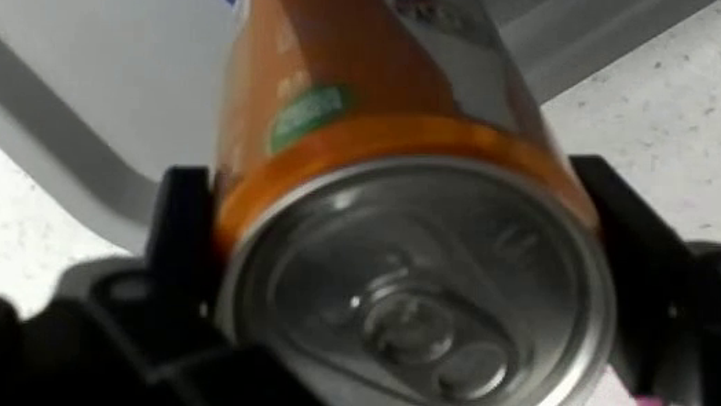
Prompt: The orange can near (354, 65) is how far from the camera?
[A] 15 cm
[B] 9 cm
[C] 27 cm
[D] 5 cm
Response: A

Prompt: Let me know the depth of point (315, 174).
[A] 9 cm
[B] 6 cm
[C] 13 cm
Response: C

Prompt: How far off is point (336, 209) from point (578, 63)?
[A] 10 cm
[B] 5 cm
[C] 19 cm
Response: C

